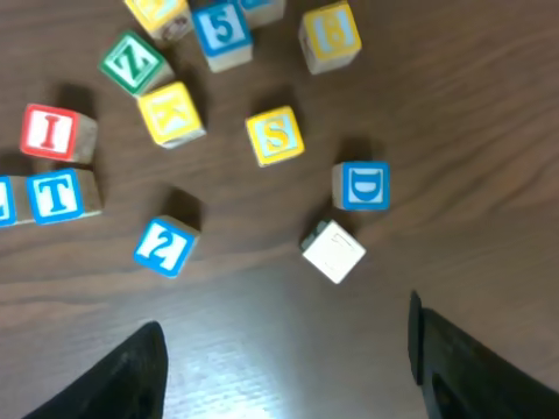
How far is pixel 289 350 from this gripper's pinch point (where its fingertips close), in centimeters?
19.8

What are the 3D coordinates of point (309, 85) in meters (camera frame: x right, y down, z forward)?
(0.021, -0.089, 0.270)

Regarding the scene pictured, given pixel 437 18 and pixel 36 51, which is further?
pixel 437 18

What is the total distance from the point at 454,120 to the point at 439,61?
45 millimetres

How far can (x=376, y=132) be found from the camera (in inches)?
10.81

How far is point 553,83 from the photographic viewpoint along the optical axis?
0.284m

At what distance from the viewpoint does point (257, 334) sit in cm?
27.7

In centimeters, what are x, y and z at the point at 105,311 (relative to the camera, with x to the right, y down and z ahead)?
(-12.4, 7.2, 26.8)

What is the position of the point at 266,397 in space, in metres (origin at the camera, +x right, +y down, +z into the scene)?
(-0.010, 0.140, 0.280)

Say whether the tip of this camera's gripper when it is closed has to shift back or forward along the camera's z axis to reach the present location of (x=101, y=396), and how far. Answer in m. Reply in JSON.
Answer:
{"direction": "back", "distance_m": 0.031}

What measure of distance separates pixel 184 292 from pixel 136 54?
162 mm

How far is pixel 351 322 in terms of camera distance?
28.2 centimetres

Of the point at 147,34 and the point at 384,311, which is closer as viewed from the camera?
the point at 147,34

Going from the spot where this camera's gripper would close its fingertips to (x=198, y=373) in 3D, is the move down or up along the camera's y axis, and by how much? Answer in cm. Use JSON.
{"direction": "down", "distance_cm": 8.5}

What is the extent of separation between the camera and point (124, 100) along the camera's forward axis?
26.0 cm

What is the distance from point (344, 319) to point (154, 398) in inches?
8.24

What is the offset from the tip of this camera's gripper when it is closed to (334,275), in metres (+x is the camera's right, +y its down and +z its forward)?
(0.037, 0.009, 0.154)

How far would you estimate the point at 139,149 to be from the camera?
263mm

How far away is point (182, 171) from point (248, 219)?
2.27 inches

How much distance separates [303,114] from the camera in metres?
0.270

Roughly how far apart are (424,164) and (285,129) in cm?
11.2

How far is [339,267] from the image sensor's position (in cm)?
24.8

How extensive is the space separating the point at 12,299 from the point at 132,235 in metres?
0.094

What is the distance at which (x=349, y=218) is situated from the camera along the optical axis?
27.7cm
